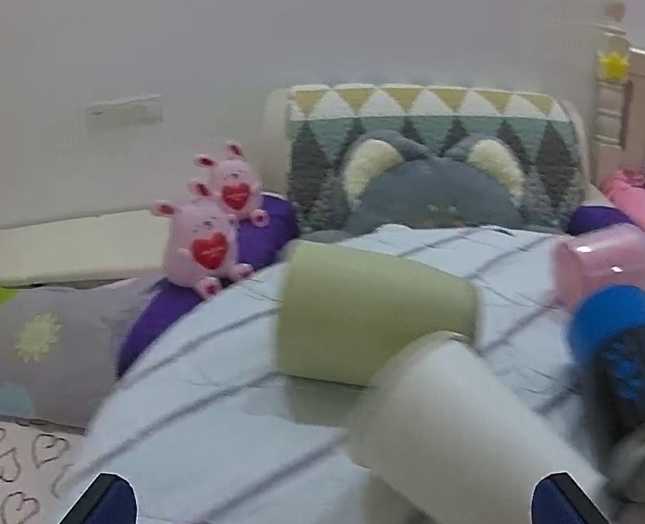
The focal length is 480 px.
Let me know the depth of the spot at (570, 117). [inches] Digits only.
39.2

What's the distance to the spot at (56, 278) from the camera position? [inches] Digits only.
41.6

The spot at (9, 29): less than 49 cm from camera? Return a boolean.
False

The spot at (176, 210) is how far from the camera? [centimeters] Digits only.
65.1

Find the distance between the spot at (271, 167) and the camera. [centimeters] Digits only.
107.4

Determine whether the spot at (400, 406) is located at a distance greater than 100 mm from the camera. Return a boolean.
True

